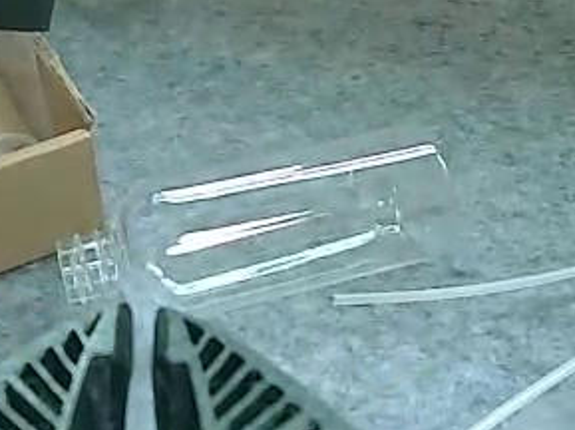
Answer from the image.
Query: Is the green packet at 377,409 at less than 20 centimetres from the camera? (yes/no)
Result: I can't find the green packet in this picture.
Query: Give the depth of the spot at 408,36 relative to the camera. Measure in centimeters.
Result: From where the picture was taken, the spot at 408,36 is about 37.8 centimetres away.
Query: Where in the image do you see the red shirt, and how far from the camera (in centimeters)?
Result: I don't see the red shirt anywhere in the frame.
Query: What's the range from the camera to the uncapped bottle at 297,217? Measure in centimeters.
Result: The z-distance from the camera to the uncapped bottle at 297,217 is 29.2 centimetres.
